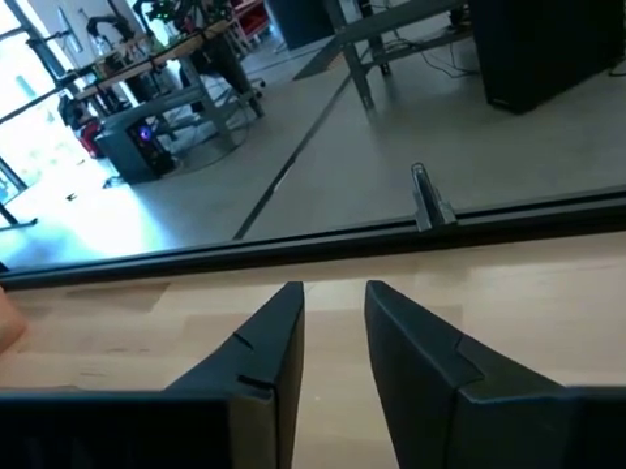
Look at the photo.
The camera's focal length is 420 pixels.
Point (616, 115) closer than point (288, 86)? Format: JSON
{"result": true}

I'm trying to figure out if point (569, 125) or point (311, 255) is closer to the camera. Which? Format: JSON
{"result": "point (311, 255)"}

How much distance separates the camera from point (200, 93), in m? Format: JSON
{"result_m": 3.17}

